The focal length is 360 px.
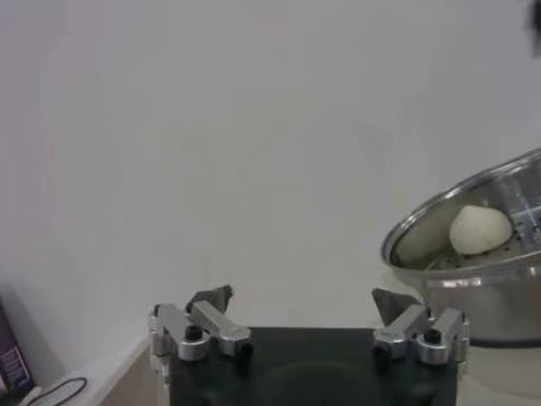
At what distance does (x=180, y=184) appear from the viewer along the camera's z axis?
0.718m

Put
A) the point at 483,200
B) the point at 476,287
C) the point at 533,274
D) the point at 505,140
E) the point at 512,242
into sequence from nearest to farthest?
the point at 533,274 < the point at 476,287 < the point at 512,242 < the point at 483,200 < the point at 505,140

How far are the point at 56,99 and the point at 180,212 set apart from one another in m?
0.329

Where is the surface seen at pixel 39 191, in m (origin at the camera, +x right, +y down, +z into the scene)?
(-0.469, -0.023, 0.756)

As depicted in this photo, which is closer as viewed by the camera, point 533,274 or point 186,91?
point 533,274

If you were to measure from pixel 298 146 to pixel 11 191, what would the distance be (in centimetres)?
59.3

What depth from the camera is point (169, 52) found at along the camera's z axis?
27.38 inches

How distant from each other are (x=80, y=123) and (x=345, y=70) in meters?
0.522

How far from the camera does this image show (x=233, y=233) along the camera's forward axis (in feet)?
2.345

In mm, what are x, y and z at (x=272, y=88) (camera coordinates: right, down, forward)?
(5, -212, 676)

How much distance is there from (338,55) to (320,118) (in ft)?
0.383

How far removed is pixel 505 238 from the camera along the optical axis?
0.429 m

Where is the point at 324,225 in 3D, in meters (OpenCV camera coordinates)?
(0.104, 0.043, 0.690)

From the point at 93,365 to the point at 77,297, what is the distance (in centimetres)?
14.2

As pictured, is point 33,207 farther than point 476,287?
Yes

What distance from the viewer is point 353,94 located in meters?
0.656

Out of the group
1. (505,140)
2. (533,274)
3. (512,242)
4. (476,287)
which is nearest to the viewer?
(533,274)

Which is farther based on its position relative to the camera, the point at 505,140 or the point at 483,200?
the point at 505,140

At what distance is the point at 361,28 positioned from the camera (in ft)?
2.104

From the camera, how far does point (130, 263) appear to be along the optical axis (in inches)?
29.43

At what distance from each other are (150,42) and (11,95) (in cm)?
30.4

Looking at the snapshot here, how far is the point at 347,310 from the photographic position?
2.316 ft

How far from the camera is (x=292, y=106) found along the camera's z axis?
0.673 meters
